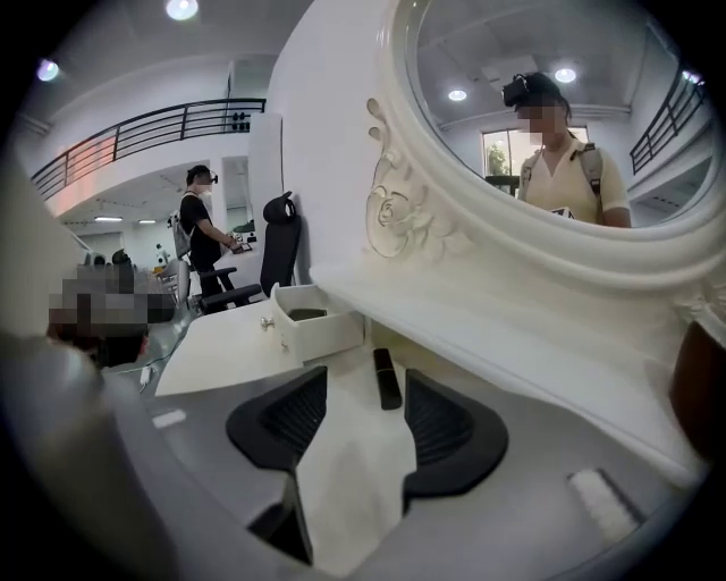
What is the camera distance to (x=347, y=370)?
0.661 ft

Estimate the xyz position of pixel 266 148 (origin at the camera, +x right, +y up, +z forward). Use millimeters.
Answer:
(-760, 1063, 985)

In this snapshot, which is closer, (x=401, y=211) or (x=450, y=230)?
(x=450, y=230)

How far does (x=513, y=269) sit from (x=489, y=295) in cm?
4.1

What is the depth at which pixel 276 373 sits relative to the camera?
0.633ft

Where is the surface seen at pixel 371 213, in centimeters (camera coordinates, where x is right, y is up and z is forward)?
(1.1, 14.1, 31.3)

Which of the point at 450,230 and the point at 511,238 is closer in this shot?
the point at 511,238

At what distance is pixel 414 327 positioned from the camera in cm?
13.5

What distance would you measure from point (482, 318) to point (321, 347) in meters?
0.181

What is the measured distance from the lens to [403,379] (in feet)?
0.617

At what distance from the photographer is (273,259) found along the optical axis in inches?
37.36

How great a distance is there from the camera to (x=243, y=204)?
267.9cm

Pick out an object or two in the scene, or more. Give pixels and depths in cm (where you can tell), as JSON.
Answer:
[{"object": "tube", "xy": [388, 376], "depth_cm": 17.0}, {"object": "person", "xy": [204, 233]}]

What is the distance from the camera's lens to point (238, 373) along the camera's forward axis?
0.187 m

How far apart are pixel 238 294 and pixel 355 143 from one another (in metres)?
0.661

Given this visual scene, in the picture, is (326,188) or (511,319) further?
(326,188)

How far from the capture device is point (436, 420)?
64 mm

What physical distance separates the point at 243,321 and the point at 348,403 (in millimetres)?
287
